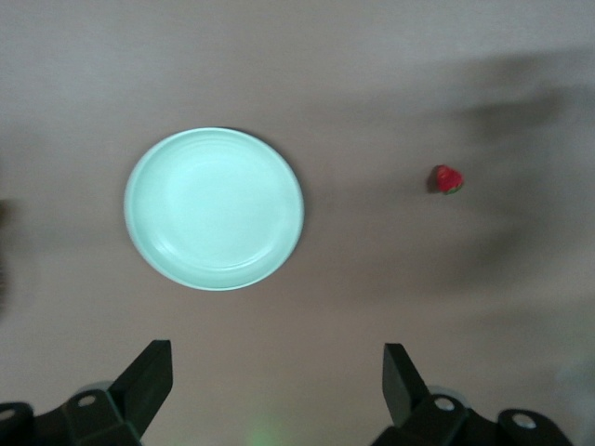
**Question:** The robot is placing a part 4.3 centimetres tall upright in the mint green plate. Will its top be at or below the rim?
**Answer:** No.

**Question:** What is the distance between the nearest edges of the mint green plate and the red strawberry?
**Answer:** 17.4 centimetres.

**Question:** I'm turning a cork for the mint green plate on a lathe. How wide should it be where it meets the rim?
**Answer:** 19.1 centimetres.

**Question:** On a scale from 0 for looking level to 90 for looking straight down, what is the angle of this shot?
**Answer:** 69 degrees.

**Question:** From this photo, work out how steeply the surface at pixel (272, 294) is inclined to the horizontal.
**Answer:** 0 degrees.

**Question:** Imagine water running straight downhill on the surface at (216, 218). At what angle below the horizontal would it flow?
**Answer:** 2 degrees.

